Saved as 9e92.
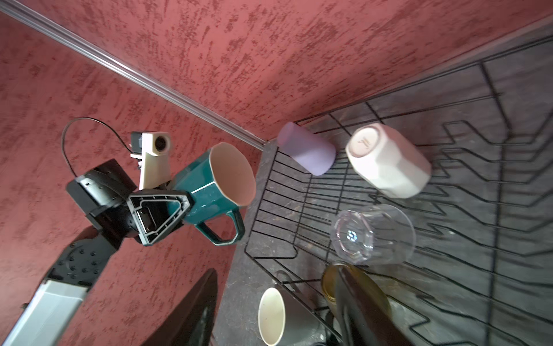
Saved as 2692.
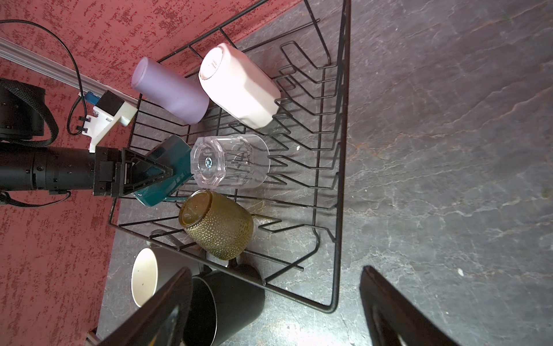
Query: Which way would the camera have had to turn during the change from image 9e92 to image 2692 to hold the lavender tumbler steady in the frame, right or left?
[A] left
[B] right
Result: [A]
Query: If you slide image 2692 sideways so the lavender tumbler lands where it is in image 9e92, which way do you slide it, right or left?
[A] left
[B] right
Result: [B]
